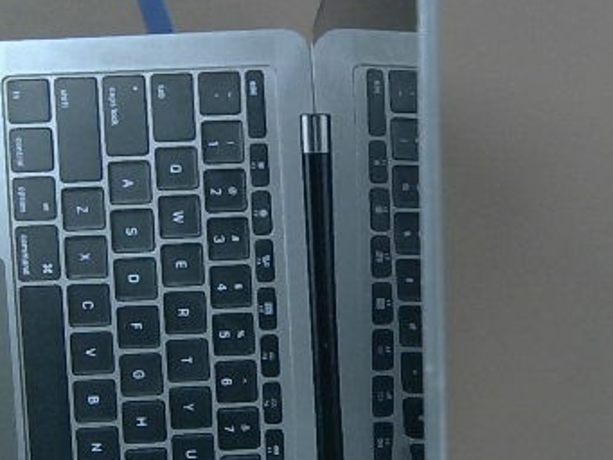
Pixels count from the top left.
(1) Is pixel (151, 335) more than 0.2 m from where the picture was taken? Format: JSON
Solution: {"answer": true}
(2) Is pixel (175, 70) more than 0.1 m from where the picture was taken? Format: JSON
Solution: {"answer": true}
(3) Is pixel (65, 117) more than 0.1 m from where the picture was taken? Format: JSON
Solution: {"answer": true}
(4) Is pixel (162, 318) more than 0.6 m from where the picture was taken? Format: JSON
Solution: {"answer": false}
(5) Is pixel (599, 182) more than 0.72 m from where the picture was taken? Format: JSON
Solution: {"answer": false}
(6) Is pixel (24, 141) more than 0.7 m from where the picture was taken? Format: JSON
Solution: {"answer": false}
